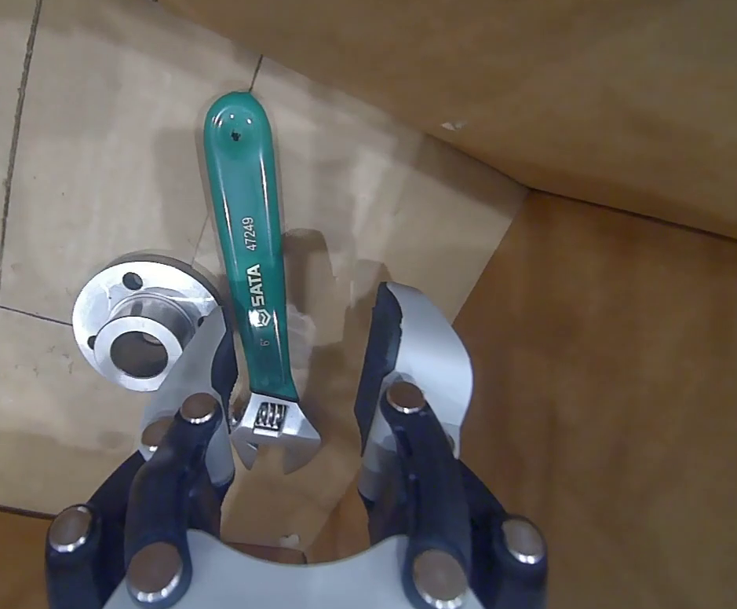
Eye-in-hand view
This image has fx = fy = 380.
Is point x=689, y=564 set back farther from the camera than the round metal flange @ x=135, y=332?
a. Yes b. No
b. No

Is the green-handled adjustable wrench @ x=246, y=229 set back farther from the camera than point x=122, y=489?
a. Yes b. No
a. Yes

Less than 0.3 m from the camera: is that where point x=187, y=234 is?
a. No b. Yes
b. Yes

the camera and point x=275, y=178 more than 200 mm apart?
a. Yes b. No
b. No

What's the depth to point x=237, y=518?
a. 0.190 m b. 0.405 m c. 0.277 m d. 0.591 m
a. 0.190 m

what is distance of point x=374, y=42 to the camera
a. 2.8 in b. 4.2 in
a. 2.8 in

